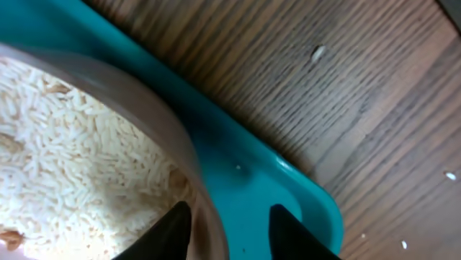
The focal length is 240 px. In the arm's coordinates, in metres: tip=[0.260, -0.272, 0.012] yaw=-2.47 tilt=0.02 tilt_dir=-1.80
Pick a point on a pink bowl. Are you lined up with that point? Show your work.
Pink bowl: pixel (144, 101)
Going straight down, the gripper lands at: (228, 184)
Offset right in the image: about -0.029 m
Offset up in the image: about 0.045 m
Image right, in the arm's axes = (cos(yaw), sin(yaw)) = (cos(-2.47), sin(-2.47)) = (-0.783, -0.622)
Image up, in the arm's axes = (-sin(yaw), cos(yaw)) = (0.622, -0.783)
Move = offset right * image right + offset up * image up = -0.029 * (-0.783, -0.622) + 0.045 * (0.622, -0.783) = (0.051, -0.017) m
New position = tip + move = (0.260, -0.272) + (0.051, -0.017) = (0.311, -0.289) m
Distance to move = sqrt(0.051^2 + (-0.017)^2) = 0.054 m
Lined up (within 0.02 m)? 0.054 >= 0.02, so no
